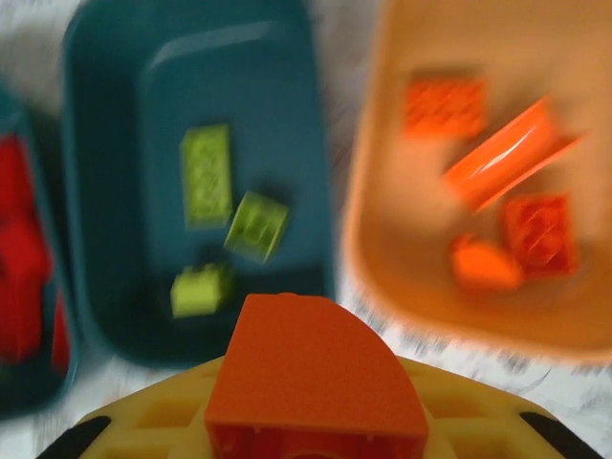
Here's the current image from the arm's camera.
- Depth of the light green lego near column 205, row 147 from the viewer?
- The camera is separated from the light green lego near column 205, row 147 by 0.270 m.
- Not the length, the width: how wide is the light green lego near column 205, row 147?
- The estimated width of the light green lego near column 205, row 147 is 0.035 m.
- What is the true 3D distance from the light green lego near column 205, row 147 to the orange lego near column 304, row 389?
- The distance separating the light green lego near column 205, row 147 and the orange lego near column 304, row 389 is roughly 0.238 m.
- Please estimate the real-world length of the light green lego near column 205, row 147, taking its longest visible dimension.
- The estimated length of the light green lego near column 205, row 147 is 0.075 m.
- Give me the range from the camera to the orange tub near column 532, row 50.
- In camera coordinates, the orange tub near column 532, row 50 has a depth of 0.237 m.
